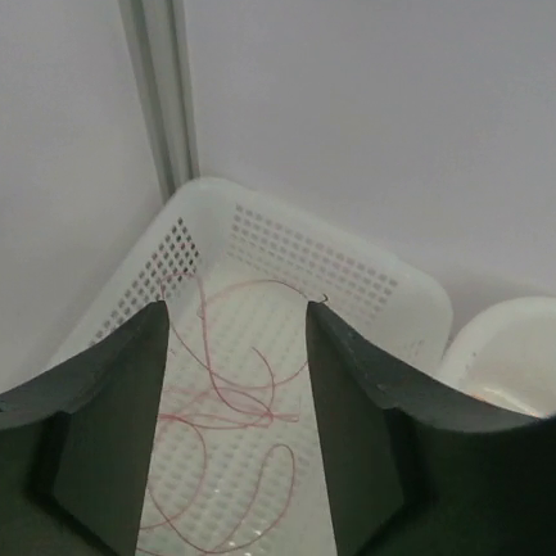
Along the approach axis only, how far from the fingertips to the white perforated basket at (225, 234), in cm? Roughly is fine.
27
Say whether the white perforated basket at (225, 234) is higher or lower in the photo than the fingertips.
higher
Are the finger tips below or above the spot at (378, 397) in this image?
above
